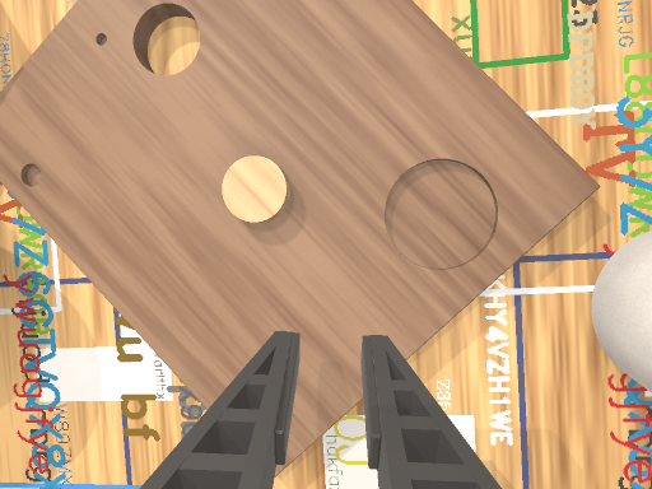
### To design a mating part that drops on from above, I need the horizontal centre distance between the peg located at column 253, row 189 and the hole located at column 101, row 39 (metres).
0.09m.

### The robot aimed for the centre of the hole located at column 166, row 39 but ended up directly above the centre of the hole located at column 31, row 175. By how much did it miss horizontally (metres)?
0.08m.

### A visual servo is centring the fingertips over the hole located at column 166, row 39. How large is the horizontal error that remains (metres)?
0.12m.

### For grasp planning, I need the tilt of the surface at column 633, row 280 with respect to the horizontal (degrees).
87°.

